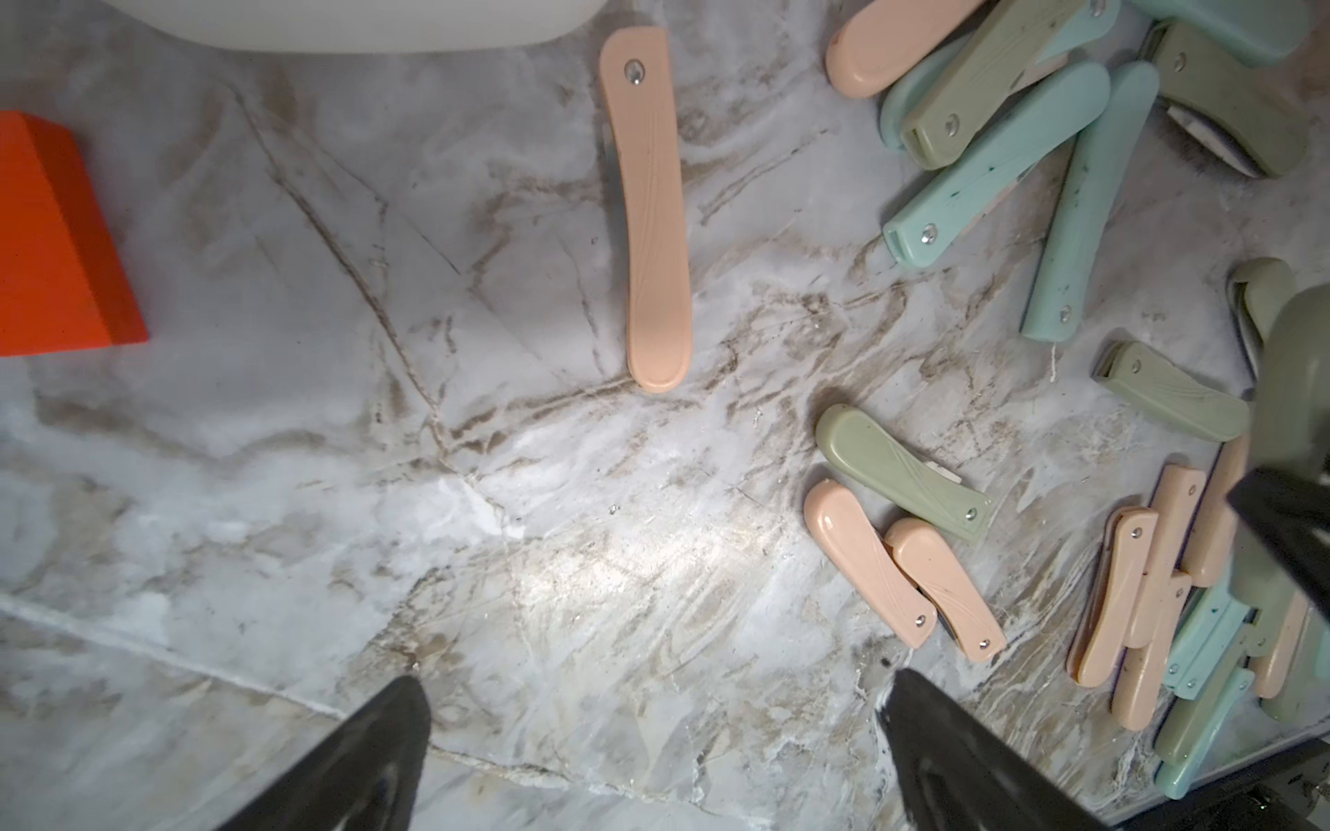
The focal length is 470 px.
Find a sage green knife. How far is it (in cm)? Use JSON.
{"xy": [856, 445], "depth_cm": 18.3}
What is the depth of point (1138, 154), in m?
0.193
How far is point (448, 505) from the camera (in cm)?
16.1
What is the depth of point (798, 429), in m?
0.187
